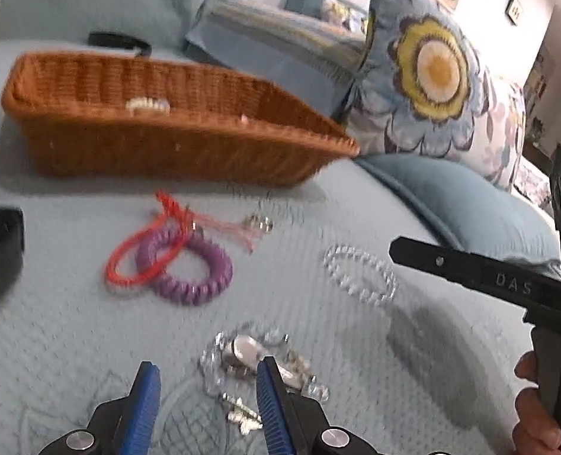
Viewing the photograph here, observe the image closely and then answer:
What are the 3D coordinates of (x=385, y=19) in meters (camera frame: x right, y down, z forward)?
(0.188, -0.344, 0.516)

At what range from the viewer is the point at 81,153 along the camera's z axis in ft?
0.68

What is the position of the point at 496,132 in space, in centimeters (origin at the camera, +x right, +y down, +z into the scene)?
(47.9, -22.0, 67.8)

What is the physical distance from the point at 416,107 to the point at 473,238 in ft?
0.76

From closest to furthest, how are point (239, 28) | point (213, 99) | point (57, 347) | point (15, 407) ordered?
point (15, 407) → point (57, 347) → point (213, 99) → point (239, 28)

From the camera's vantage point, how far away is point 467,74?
1.848 feet

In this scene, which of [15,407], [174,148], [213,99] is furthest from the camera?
[213,99]

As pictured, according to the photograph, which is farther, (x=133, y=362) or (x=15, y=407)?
(x=133, y=362)

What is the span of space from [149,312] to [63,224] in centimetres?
8.0

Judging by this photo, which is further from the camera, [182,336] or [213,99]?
[213,99]

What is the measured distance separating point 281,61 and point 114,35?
1.739 feet

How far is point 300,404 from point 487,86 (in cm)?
76.3

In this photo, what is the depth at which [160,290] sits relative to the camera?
17.2 centimetres

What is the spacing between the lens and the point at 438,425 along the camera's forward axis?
0.577 ft

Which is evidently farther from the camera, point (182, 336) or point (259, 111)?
point (259, 111)

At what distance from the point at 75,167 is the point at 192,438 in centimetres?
18.9

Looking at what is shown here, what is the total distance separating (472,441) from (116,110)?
29.5 centimetres

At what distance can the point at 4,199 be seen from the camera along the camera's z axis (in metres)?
0.18

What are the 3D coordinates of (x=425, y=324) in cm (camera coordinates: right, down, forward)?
(11.1, 6.8, 25.2)

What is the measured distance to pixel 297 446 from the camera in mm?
72

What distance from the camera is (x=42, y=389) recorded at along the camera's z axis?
0.348ft

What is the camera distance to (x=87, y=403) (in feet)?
0.36

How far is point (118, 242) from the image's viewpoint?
19.1 centimetres
